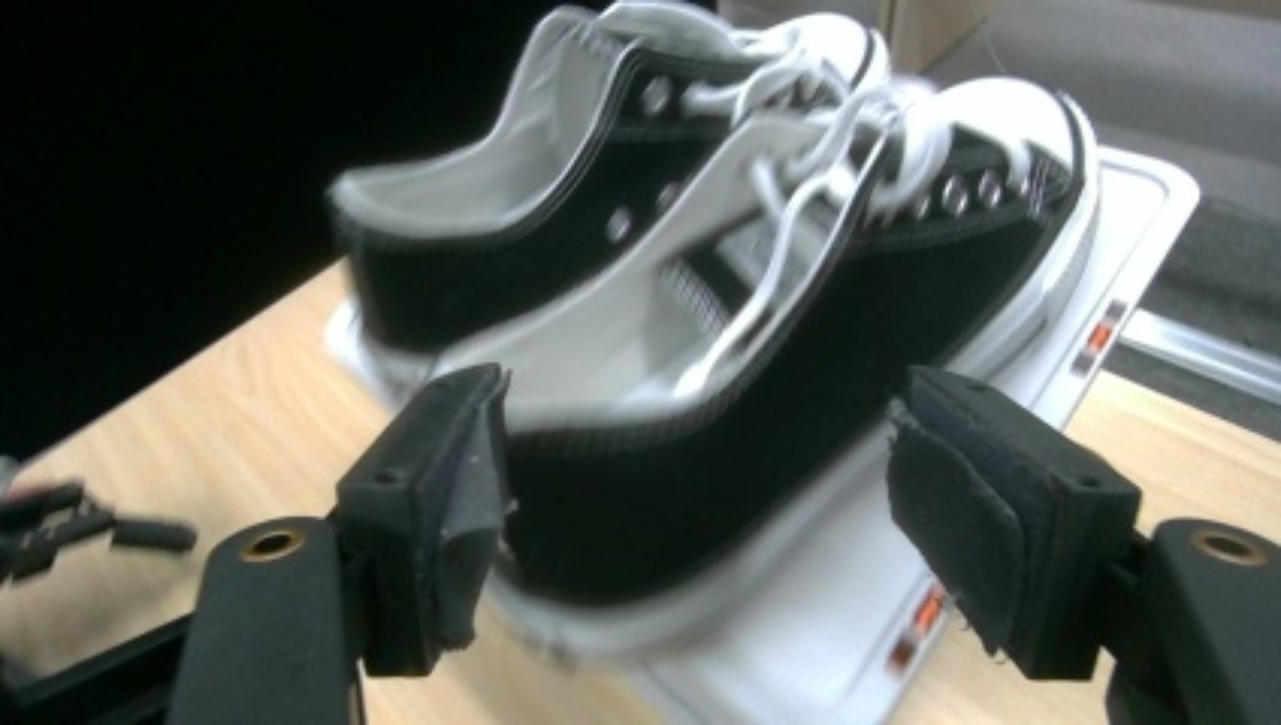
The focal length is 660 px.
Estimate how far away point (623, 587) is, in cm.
18.1
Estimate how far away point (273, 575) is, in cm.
6.2
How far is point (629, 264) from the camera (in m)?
0.21
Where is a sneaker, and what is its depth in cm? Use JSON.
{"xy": [478, 231], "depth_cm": 18.9}
